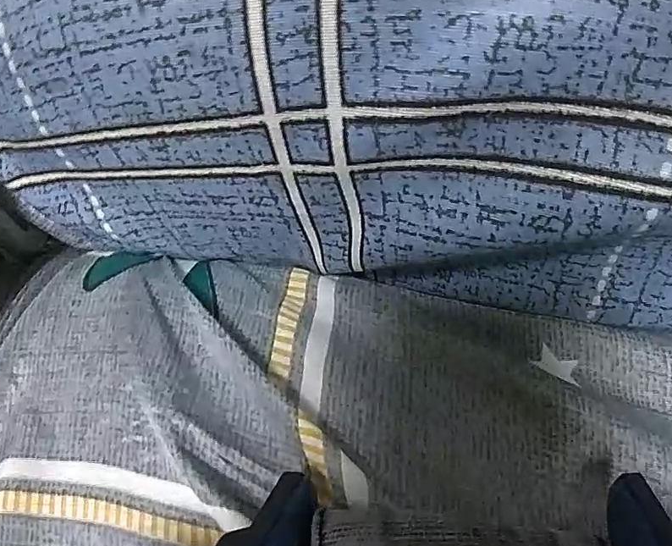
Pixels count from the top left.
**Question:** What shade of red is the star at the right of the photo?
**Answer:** The star isn't red; it is white.

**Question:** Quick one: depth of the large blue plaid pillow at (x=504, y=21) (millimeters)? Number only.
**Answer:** 85

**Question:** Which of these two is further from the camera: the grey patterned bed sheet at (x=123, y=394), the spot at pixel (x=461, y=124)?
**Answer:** grey patterned bed sheet at (x=123, y=394)

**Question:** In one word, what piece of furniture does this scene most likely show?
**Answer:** Bed

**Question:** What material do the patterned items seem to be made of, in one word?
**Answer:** Fabric

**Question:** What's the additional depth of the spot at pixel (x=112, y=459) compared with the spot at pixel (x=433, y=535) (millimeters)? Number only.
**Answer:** 32

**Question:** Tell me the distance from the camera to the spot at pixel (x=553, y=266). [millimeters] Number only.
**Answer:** 125

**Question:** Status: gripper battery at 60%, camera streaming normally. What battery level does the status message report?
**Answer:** 60%

